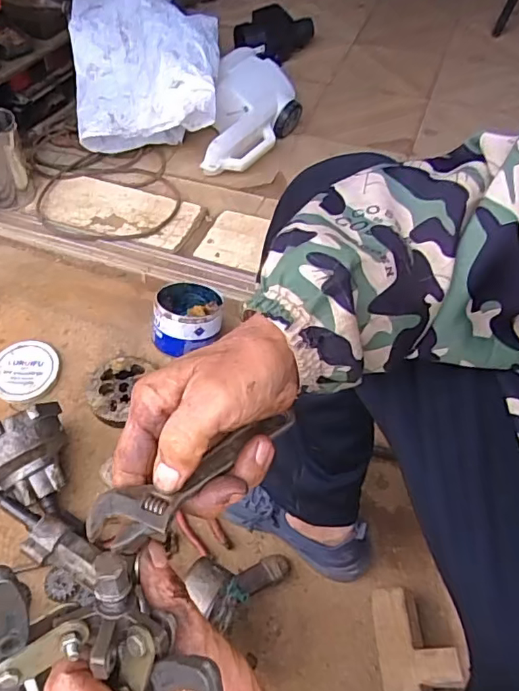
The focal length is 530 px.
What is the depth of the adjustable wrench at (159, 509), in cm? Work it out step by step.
Edges: (85, 523), (291, 425)
True size across the line of sight: about 12.9 cm
Size in the image = sqrt((291 - 85)^2 + (523 - 425)^2) = 228 px
Depth = focal length * true size / size in the image = 530 * 12.9 / 228 = 30.0 cm
